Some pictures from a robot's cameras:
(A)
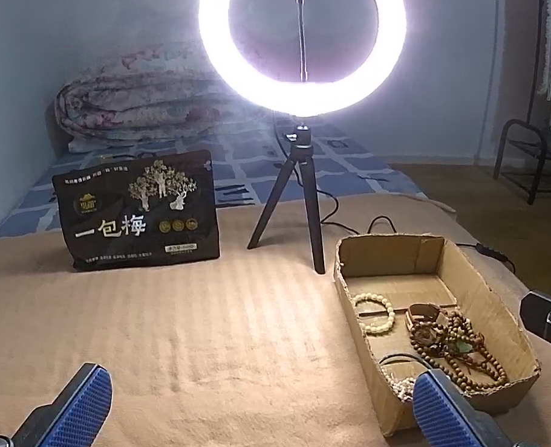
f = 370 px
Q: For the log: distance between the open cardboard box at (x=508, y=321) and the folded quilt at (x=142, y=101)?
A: 115 centimetres
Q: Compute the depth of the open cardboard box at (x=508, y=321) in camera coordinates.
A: 35 centimetres
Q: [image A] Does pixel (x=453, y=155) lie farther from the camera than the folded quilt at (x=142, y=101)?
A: Yes
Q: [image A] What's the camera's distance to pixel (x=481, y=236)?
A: 133 centimetres
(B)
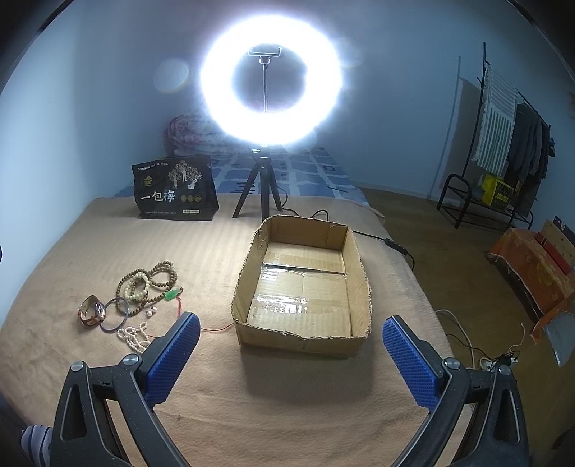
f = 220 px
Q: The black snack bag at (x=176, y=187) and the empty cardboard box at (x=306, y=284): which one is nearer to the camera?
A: The empty cardboard box
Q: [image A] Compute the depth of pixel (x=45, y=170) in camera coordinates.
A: 101 centimetres
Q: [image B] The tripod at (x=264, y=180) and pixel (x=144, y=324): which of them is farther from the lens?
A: The tripod at (x=264, y=180)
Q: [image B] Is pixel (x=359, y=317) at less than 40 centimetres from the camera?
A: Yes
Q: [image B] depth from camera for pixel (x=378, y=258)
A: 47 centimetres
